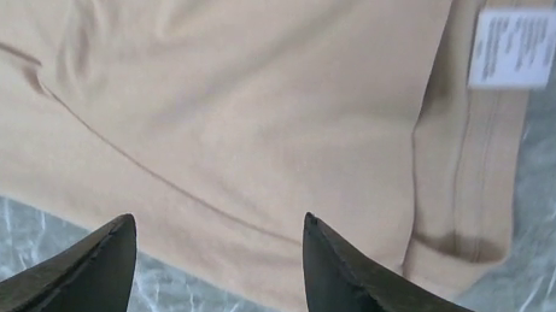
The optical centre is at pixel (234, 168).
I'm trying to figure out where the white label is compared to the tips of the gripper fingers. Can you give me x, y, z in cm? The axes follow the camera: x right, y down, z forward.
(12.2, -7.0, 4.6)
